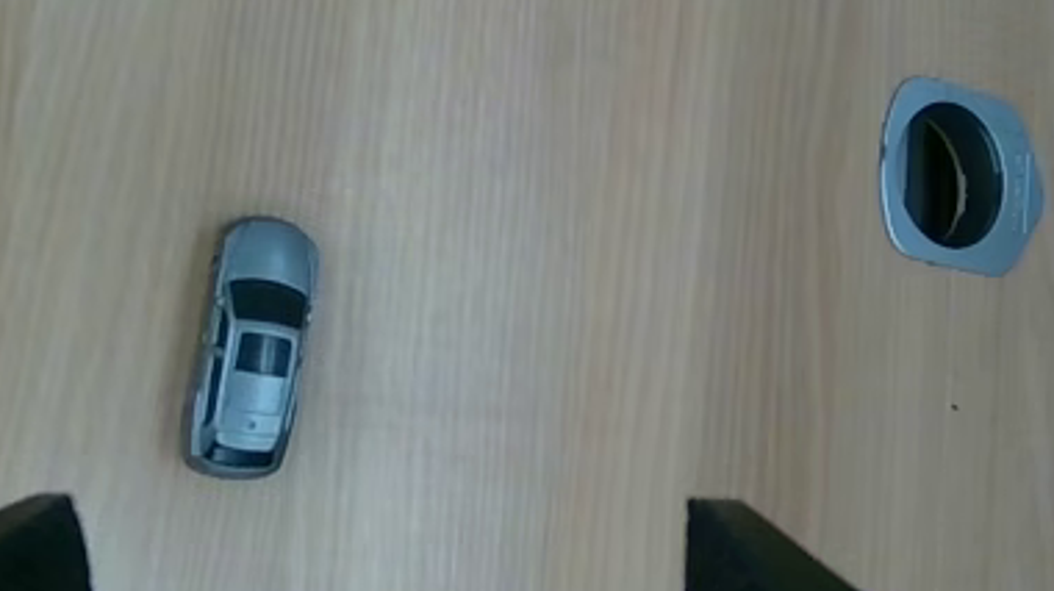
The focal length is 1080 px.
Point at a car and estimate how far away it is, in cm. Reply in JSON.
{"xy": [239, 414], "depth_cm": 27.0}
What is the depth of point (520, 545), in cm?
32.4
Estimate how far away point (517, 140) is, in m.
0.333
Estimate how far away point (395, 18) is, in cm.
31.9
